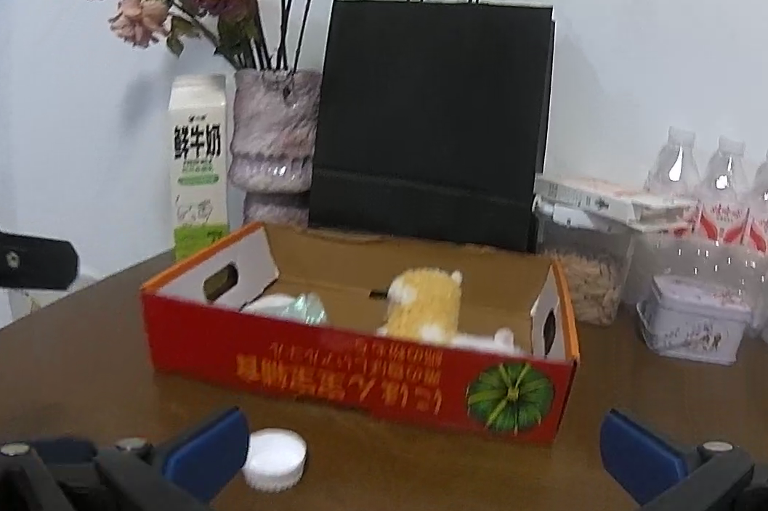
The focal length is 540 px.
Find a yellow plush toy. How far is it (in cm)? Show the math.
Position in the image: (423, 296)
Opposite edges: (388, 298), (459, 309)
Size in the image = sqrt((459 - 388)^2 + (309 - 298)^2) = 72 px
Actual size ≈ 5.5 cm
Depth = focal length * actual size / size in the image = 540 * 5.5 / 72 = 41.2 cm
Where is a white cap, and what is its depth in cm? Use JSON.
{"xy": [277, 453], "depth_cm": 30.8}
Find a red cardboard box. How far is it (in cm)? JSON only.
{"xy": [200, 335], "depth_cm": 37.7}
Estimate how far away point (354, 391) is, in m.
0.37
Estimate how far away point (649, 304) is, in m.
0.54
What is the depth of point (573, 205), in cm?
52.5
